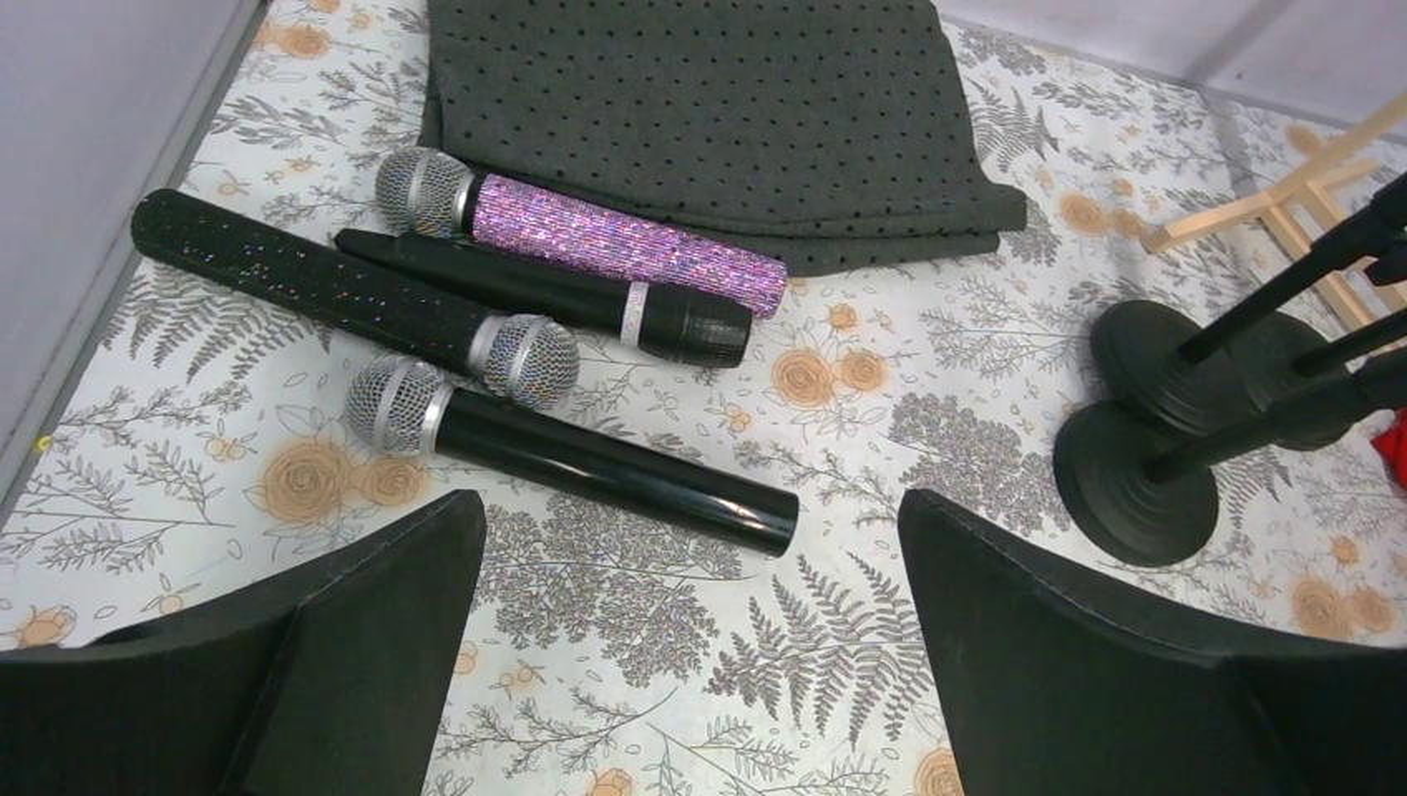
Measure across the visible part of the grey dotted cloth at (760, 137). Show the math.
Physical size ~ 38.6 cm
Opposite edges: (422, 137), (971, 137)
Apparent size = 971 - 422 = 549 px
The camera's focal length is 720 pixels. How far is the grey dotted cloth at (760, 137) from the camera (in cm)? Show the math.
Depth = focal length * physical size / apparent size = 720 * 38.6 / 549 = 50.6 cm
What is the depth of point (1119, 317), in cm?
48.5
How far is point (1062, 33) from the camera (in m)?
0.634
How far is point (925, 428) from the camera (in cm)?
44.4
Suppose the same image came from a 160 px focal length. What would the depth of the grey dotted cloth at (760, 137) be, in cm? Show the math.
Depth = focal length * physical size / apparent size = 160 * 38.6 / 549 = 11.2 cm
